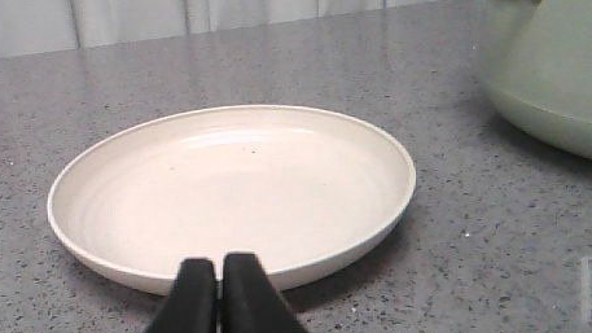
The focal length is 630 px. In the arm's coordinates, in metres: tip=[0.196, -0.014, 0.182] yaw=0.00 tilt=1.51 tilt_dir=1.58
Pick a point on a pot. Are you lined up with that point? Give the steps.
Pot: pixel (562, 38)
Spot straight below the gripper: below the picture
Offset right in the picture ≈ 0.184 m
Offset up in the picture ≈ 0.226 m
Picture right, in the arm's axes = (cos(yaw), sin(yaw)) = (cos(0.00), sin(0.00)) = (1.000, 0.000)
Picture up, in the arm's axes = (-sin(yaw), cos(yaw)) = (0.000, 1.000)
Move = offset right × picture right + offset up × picture up = 0.184 × (1.000, 0.000) + 0.226 × (0.000, 1.000) = (0.184, 0.226) m
New position = tip + move = (0.196, -0.014) + (0.184, 0.226) = (0.380, 0.212) m
Distance to move = √(0.184² + 0.226²) = 0.291 m
Lined up (within 0.02 m)? 0.291 ≥ 0.02, so no
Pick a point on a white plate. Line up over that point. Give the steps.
White plate: pixel (301, 187)
Spot straight below the gripper: below the picture
Offset right in the picture ≈ 0.044 m
Offset up in the picture ≈ 0.215 m
Picture right, in the arm's axes = (cos(yaw), sin(yaw)) = (cos(0.00), sin(0.00)) = (1.000, 0.000)
Picture up, in the arm's axes = (-sin(yaw), cos(yaw)) = (0.000, 1.000)
Move = offset right × picture right + offset up × picture up = 0.044 × (1.000, 0.000) + 0.215 × (0.000, 1.000) = (0.044, 0.215) m
New position = tip + move = (0.196, -0.014) + (0.044, 0.215) = (0.240, 0.201) m
Distance to move = √(0.044² + 0.215²) = 0.219 m
Lined up before moving (within 0.02 m)? 0.219 ≥ 0.02, so no
